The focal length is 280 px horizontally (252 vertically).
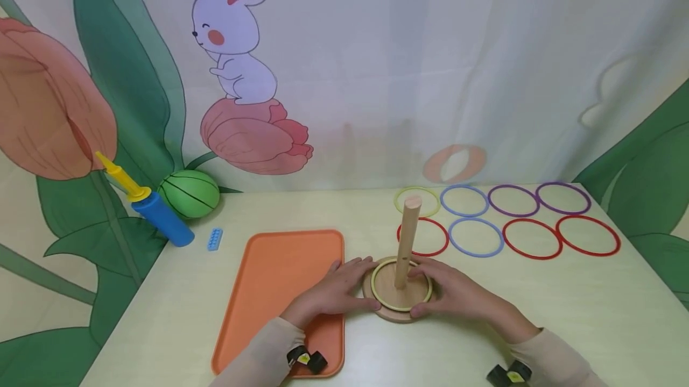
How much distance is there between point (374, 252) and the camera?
23.59 inches

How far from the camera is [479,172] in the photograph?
670 millimetres

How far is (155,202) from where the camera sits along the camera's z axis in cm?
56.9

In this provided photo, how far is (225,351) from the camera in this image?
46.8cm

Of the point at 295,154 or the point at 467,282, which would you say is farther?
the point at 295,154

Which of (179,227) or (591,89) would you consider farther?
(179,227)

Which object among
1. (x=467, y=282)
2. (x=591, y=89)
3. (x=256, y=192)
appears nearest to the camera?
(x=467, y=282)

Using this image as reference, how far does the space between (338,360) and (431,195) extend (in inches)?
17.49

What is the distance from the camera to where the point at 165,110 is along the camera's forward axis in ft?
1.797

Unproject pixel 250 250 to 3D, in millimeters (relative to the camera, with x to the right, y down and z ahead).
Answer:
(-208, 139, 618)

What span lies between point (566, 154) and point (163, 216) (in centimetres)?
90.7

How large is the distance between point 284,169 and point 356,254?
28.3cm

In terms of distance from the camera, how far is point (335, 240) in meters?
0.617

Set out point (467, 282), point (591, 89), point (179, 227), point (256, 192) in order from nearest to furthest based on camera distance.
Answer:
point (467, 282) → point (591, 89) → point (179, 227) → point (256, 192)

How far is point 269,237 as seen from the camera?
2.114 feet

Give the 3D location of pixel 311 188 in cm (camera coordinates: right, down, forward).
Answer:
(-8.8, -1.7, 73.6)

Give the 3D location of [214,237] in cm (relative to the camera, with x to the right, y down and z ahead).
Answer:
(-30.0, 11.2, 64.5)

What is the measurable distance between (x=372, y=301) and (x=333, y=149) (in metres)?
0.350

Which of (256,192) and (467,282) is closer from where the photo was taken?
(467,282)

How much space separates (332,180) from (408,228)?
1.235 ft

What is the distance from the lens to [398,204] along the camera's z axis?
69.3 cm

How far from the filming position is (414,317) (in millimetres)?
467

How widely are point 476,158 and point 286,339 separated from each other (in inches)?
21.80
